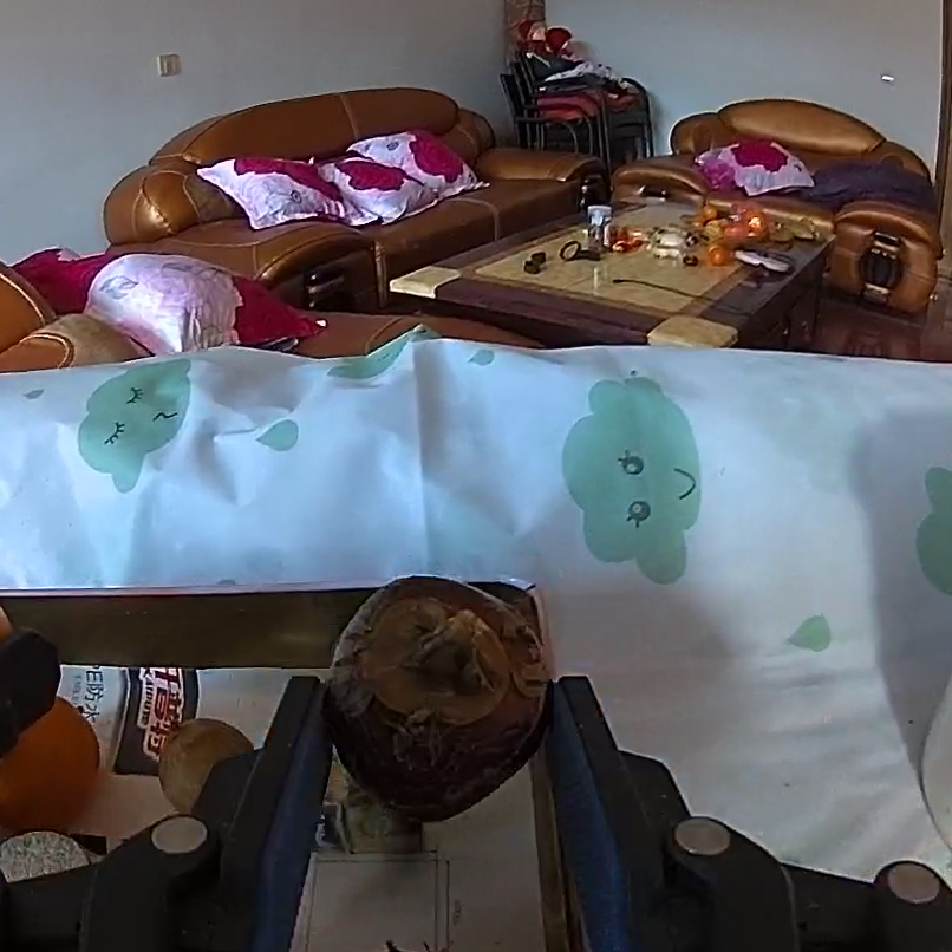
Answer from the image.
Would it be wrong to say the orange near column 40, row 787 is in the left half of the picture?
A. yes
B. no
B
Viewing this image upside down (turned, not mirrored), which side of the orange near column 40, row 787 is the brown taro-like root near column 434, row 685 on, left or right?
A. left
B. right
A
